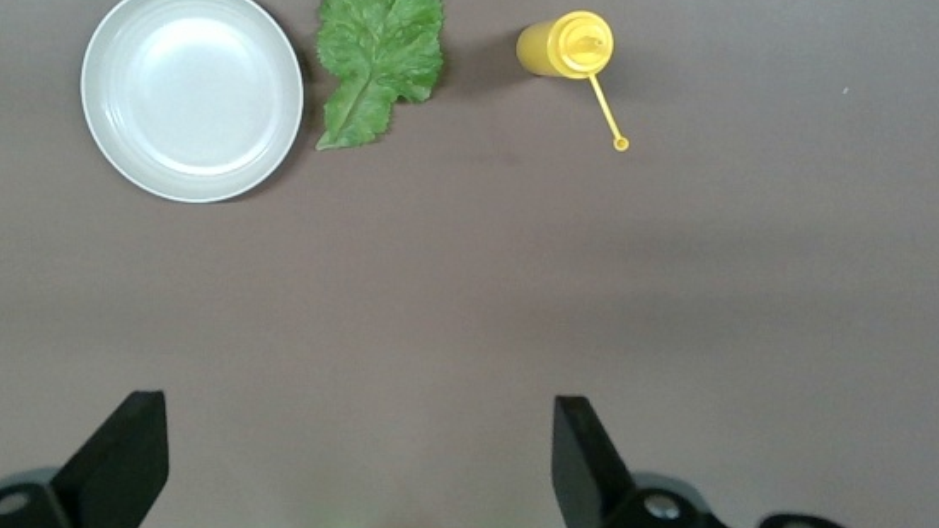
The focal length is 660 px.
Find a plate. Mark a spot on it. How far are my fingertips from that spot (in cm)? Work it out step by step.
Where the fingertips would meet: at (366, 411), depth ≈ 16.4 cm
Plate: at (193, 92), depth ≈ 60.9 cm
Ahead = object depth - fingertip depth = 60.9 - 16.4 = 44.5 cm
Right of the fingertips ≈ -18.9 cm
Down from the fingertips ≈ -13.2 cm
Straight-line distance = √(ahead² + right² + down²) = √(44.5² + (-18.9)² + (-13.2)²) = 50.1 cm
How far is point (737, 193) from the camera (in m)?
0.628
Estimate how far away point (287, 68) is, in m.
0.593
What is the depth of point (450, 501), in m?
0.683
